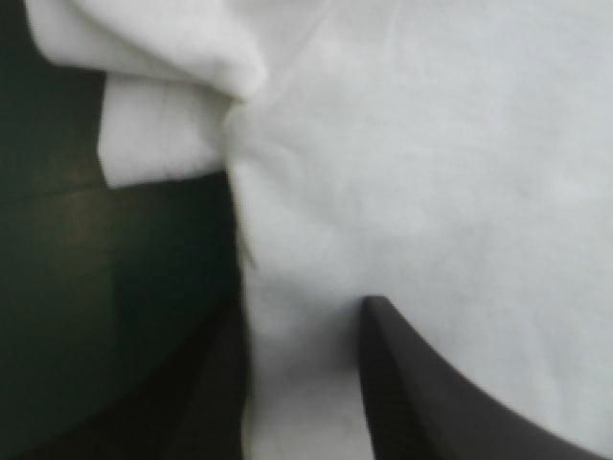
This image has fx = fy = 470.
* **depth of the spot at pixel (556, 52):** 4.2 inches
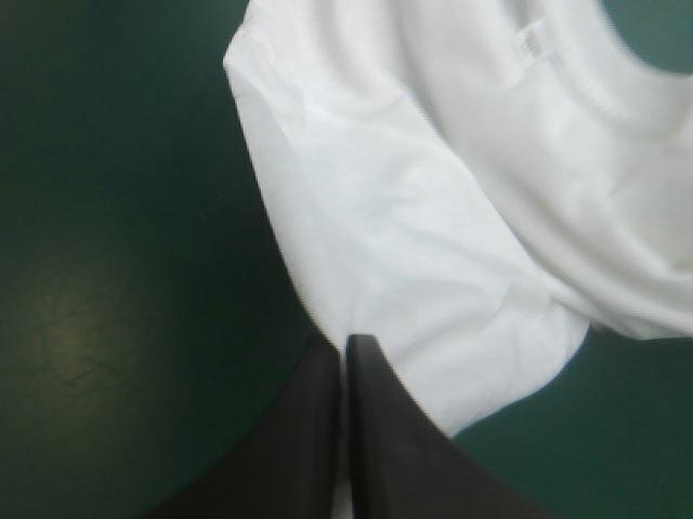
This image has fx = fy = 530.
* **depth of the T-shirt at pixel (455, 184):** 9.4 inches
